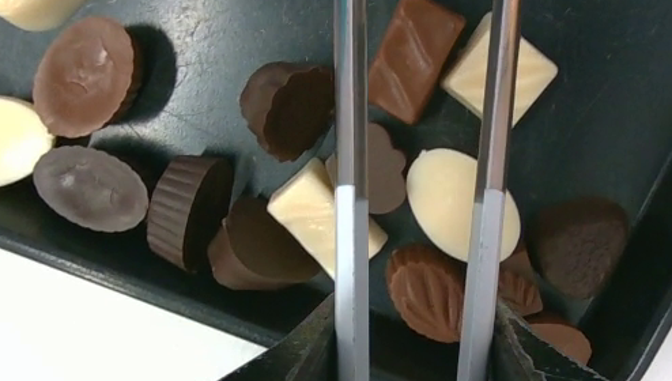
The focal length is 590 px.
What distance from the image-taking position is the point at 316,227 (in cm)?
18.2

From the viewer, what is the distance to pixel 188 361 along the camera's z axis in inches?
8.50

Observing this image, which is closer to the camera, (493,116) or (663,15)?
(493,116)

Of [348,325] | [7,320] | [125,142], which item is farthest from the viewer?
[7,320]

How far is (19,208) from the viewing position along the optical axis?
0.197 m

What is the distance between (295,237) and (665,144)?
11.9cm

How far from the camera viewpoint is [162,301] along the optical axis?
185mm

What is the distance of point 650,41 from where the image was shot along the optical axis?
0.555 feet

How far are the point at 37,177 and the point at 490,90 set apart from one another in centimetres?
14.5

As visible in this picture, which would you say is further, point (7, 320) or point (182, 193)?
point (7, 320)

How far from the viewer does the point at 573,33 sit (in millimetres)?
172

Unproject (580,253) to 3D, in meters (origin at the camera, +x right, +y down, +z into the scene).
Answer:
(0.074, 0.019, 0.170)

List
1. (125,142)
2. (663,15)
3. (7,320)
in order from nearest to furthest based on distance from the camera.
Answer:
(663,15) < (125,142) < (7,320)

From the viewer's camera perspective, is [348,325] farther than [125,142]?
No

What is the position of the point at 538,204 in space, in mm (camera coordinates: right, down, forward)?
(65, 4, 183)

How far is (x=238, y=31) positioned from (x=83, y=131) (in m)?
0.054

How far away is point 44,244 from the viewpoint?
190mm

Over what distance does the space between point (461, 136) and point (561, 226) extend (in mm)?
41

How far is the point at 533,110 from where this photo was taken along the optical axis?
7.02 inches

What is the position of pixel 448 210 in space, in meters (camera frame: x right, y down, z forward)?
(0.034, 0.006, 0.173)

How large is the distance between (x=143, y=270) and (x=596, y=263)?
0.456 feet

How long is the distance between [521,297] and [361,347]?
3.22 inches

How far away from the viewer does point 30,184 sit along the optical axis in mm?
204
